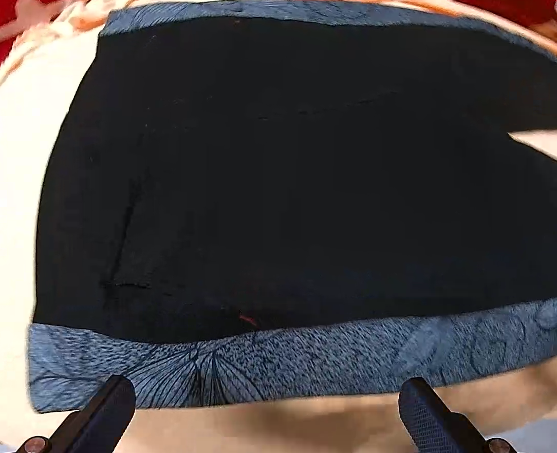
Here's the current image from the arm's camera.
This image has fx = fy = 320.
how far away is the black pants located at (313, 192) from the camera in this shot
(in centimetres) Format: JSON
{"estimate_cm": 17.8}
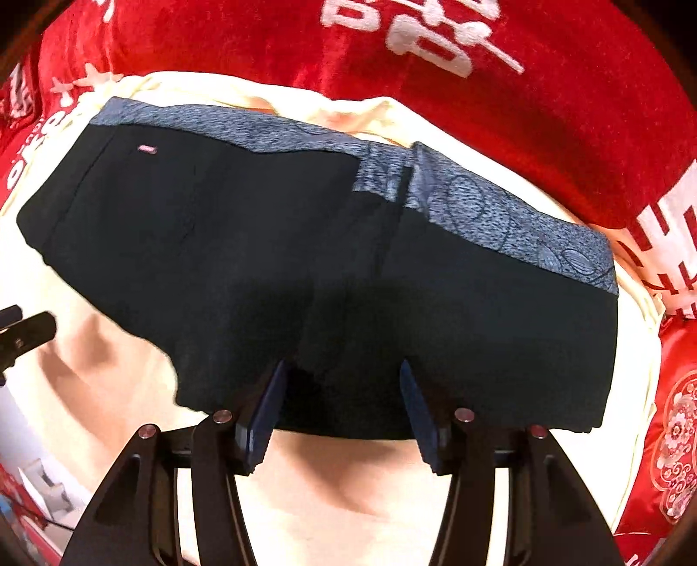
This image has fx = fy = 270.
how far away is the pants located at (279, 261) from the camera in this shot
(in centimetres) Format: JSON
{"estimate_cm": 15.4}
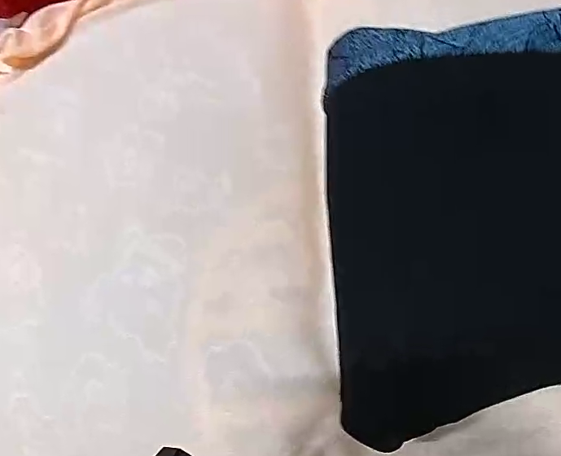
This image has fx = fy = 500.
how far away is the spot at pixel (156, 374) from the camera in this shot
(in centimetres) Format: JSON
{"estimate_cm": 30.4}
